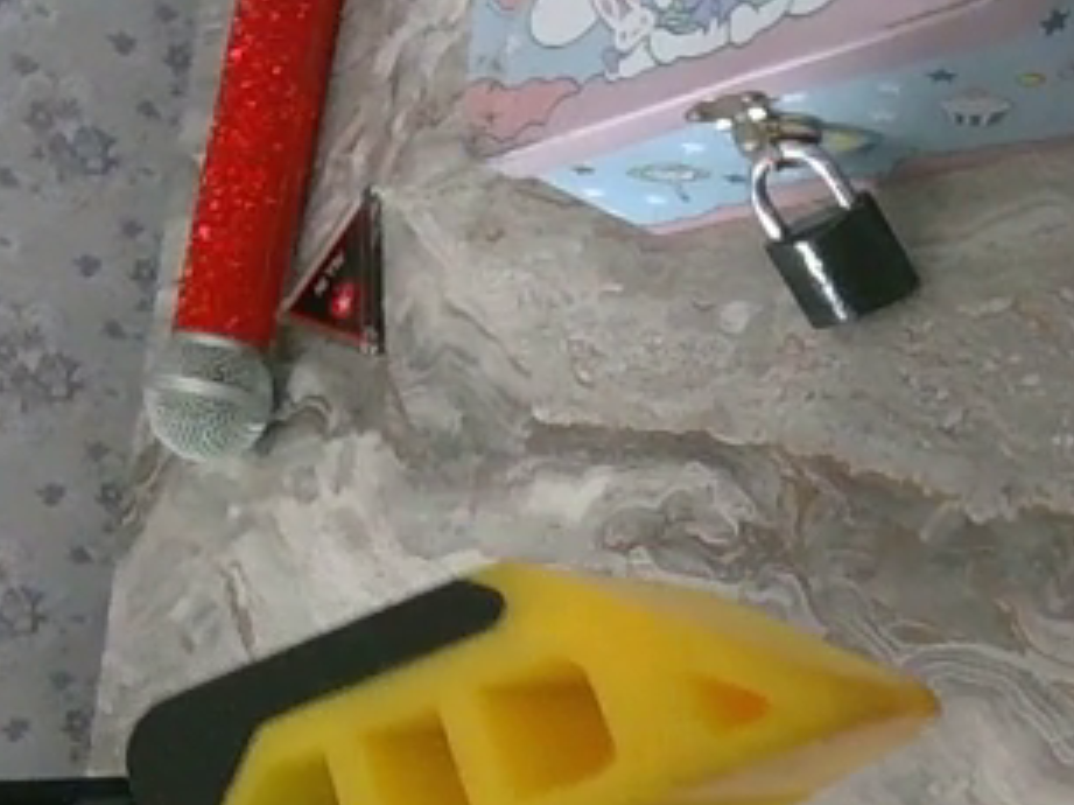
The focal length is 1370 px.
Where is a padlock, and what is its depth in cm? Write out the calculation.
Pixel: (841, 260)
Edge pixels: (771, 144), (870, 310)
Apparent span = √((870 - 771)² + (310 - 144)²) = 193 px
Actual span ≈ 5.0 cm
Depth = focal length × actual span / apparent span = 1370 × 5.0 / 193 = 35.5 cm
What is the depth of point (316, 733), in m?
0.122
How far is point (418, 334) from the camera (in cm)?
50.8
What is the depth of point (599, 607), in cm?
11.8
